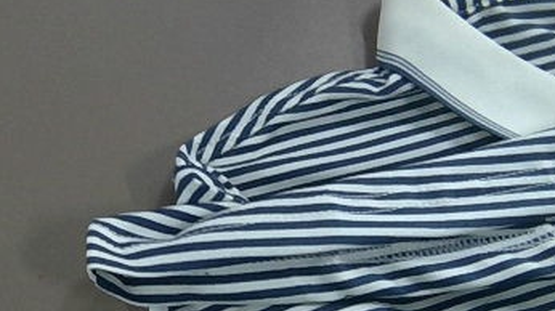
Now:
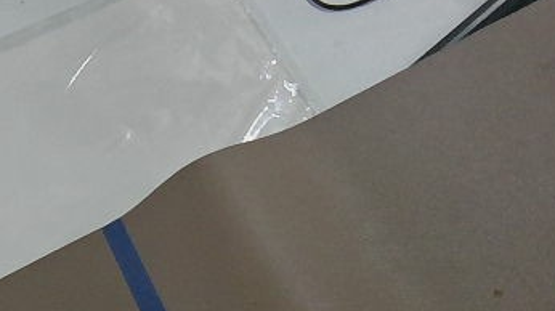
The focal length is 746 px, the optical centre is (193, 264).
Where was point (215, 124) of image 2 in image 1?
out of view
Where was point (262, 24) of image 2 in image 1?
out of view
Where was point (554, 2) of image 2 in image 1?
out of view
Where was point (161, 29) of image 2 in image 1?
out of view
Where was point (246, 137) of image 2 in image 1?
out of view
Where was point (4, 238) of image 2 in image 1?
out of view
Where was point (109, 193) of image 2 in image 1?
out of view
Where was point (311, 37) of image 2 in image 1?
out of view
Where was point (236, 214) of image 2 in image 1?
out of view
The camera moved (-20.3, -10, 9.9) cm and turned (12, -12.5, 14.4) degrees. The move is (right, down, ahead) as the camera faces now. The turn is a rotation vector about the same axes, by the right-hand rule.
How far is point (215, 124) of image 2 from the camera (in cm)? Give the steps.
Same point in image 1: out of view, so can't triangulate
Depth ≈ 49.3 cm
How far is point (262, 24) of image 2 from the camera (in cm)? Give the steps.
Same point in image 1: out of view, so can't triangulate
Depth ≈ 53.1 cm
